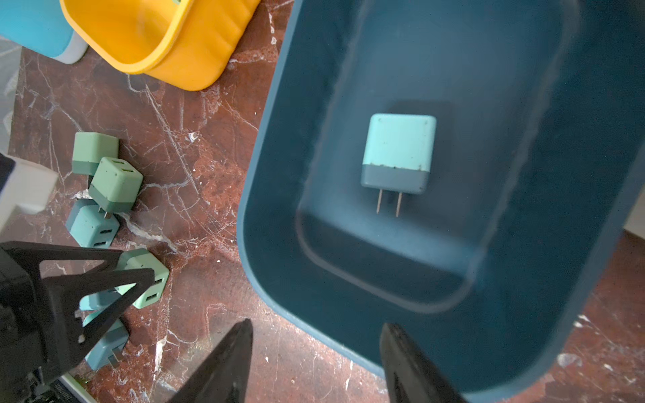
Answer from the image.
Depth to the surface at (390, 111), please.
6.7 in.
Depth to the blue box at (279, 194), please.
6.6 in.
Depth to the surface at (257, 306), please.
8.4 in.
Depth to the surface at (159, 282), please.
9.6 in.
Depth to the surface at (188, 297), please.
9.5 in.
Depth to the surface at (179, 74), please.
7.6 in.
